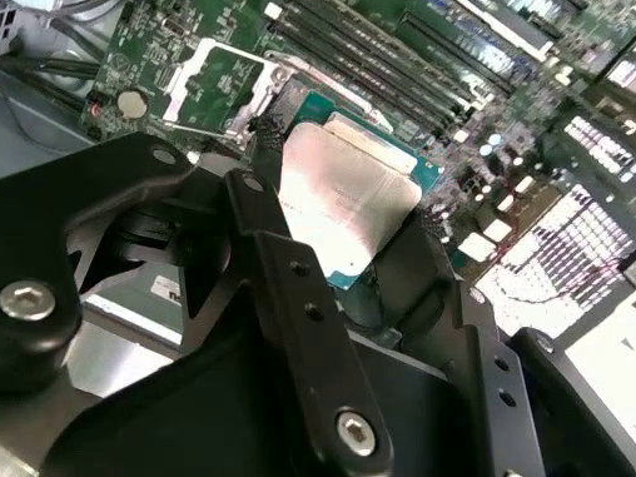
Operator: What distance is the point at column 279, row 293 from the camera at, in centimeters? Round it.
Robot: 8 centimeters
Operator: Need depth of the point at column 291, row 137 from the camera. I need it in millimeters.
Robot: 135 millimeters
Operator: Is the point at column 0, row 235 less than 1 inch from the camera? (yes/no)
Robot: no
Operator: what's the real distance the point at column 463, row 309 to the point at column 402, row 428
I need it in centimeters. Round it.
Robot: 4 centimeters
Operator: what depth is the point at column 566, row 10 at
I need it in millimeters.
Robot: 305 millimeters
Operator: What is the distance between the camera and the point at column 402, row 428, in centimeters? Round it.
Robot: 8 centimeters
